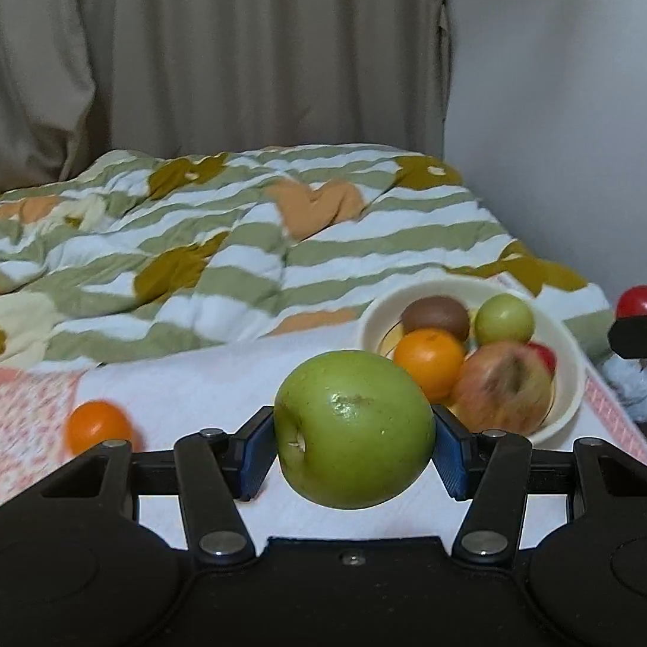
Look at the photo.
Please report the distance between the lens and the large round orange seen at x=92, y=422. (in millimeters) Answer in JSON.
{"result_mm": 275}
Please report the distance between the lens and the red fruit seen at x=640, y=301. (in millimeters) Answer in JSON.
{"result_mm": 156}
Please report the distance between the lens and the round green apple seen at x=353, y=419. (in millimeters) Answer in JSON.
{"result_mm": 117}
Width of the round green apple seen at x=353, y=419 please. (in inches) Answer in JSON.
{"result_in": 1.8}
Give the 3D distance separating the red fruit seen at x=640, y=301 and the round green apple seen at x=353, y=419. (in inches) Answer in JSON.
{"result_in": 5.1}
